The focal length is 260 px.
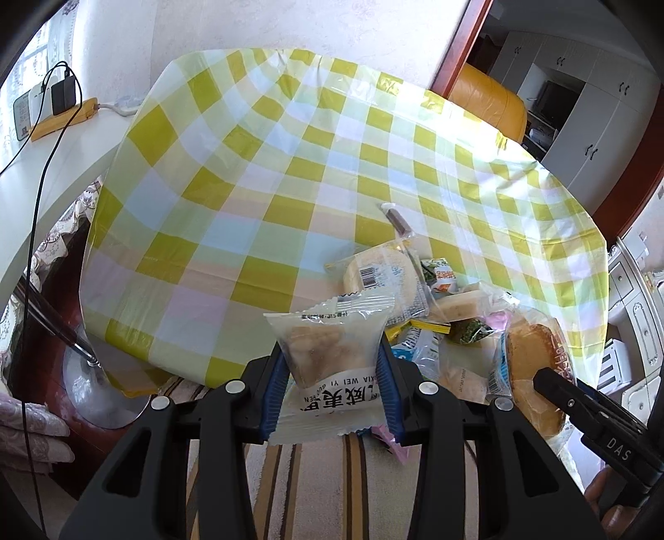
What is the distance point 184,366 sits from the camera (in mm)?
176

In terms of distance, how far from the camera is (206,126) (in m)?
0.28

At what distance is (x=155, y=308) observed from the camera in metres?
0.19

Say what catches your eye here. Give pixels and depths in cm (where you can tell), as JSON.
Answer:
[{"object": "clear pastry packet", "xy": [333, 352]}, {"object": "checked tablecloth", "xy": [250, 187], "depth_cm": 31.9}, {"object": "barcode", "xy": [369, 278], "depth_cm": 22.3}]

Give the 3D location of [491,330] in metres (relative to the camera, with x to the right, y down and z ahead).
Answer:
(0.174, 0.059, 0.237)

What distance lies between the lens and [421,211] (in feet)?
1.29

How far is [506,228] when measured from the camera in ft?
1.46

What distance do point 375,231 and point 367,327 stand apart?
0.24 m

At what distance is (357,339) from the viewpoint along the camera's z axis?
107 millimetres

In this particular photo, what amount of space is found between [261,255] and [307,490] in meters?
0.22

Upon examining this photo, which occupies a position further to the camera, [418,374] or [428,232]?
[428,232]

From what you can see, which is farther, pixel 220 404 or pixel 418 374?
pixel 418 374

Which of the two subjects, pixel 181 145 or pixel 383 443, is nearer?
pixel 383 443

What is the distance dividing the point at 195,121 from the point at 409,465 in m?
0.43

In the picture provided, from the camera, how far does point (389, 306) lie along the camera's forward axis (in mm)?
116

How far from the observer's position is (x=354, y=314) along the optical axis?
0.11 m

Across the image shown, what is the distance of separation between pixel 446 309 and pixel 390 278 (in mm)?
66

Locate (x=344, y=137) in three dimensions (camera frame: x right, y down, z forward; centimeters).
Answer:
(2.2, -27.4, 45.2)
